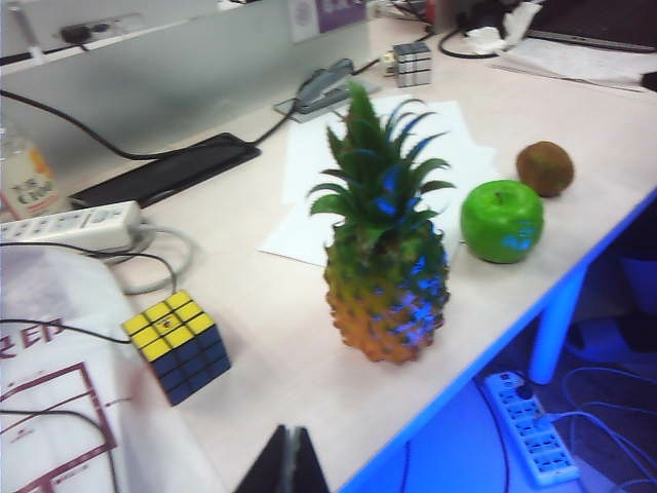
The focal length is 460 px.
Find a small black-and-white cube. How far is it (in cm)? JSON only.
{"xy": [413, 64], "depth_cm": 83.0}
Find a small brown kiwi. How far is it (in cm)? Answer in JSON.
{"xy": [544, 169], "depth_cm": 53.0}
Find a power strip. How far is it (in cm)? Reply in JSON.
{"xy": [67, 220], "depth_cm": 54.2}
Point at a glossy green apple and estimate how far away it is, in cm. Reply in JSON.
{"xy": [502, 220], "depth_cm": 43.6}
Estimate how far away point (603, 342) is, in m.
1.11
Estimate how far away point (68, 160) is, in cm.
68.5
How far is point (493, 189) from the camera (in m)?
0.46
